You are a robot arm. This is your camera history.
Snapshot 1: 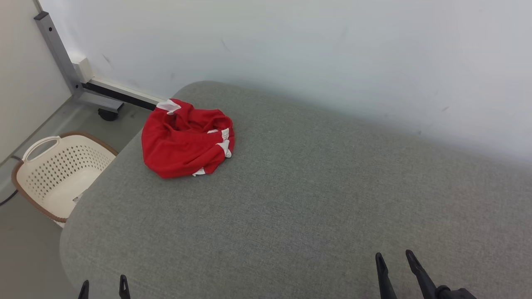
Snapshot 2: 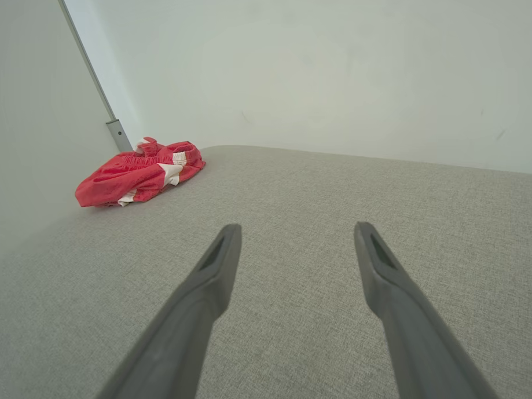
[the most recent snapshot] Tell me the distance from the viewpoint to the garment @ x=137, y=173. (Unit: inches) Approximately 16.8in
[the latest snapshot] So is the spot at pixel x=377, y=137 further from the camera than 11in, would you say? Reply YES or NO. YES
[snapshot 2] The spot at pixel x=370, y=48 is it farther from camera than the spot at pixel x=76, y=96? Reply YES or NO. NO
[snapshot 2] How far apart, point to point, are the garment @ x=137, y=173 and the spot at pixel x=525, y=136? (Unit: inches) Approximately 23.5in
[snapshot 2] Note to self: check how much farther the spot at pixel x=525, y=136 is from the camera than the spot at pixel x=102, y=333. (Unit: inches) Approximately 5.9in
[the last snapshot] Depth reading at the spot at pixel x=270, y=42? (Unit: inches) Approximately 25.0in
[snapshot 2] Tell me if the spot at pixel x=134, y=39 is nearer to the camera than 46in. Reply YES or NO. YES
